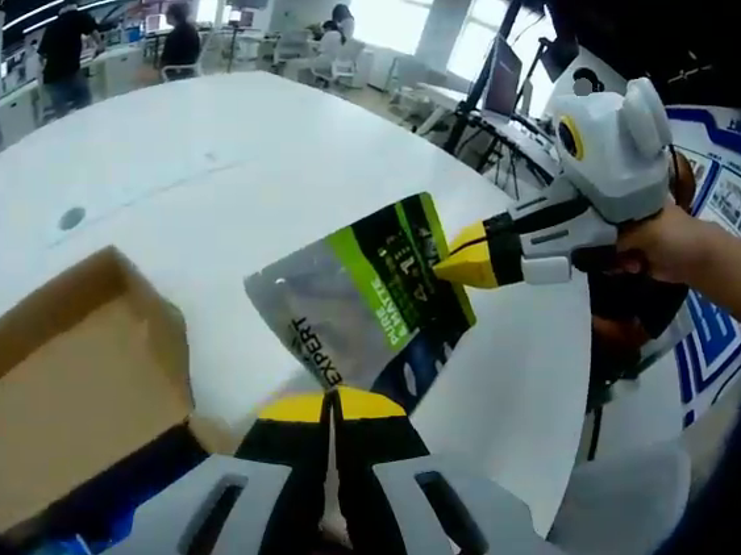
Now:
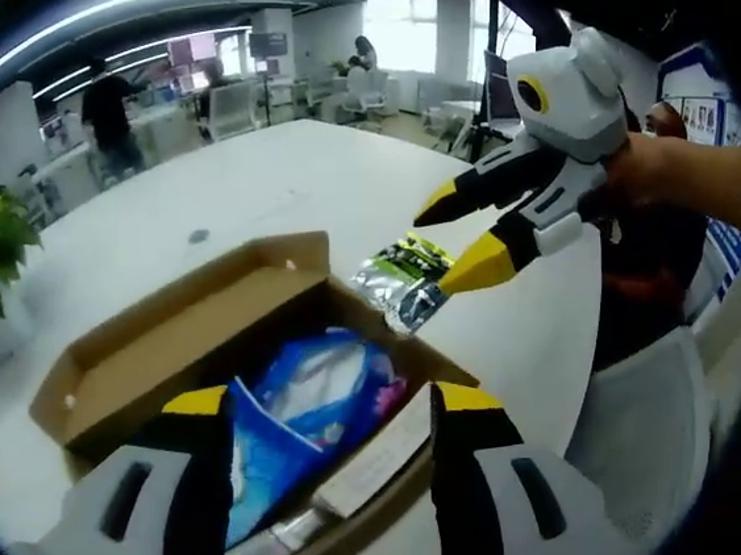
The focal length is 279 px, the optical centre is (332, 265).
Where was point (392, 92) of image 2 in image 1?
[364, 65]
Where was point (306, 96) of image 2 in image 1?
[272, 53]
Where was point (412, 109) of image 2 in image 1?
[380, 86]
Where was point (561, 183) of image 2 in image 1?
moved
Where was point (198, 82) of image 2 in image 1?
[164, 23]
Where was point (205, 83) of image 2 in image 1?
[172, 25]
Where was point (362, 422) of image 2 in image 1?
out of view
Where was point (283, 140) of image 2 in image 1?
[225, 89]
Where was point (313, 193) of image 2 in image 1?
[236, 164]
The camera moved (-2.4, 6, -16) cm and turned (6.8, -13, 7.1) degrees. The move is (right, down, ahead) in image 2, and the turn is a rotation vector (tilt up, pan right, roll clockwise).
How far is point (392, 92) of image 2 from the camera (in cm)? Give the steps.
Same point in image 1: (364, 65)
Lens distortion: too large to triangulate
Depth by eye: about 401.4 cm
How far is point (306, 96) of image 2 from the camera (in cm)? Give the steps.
Same point in image 1: (272, 53)
Lens distortion: too large to triangulate
Depth by eye: about 331.1 cm
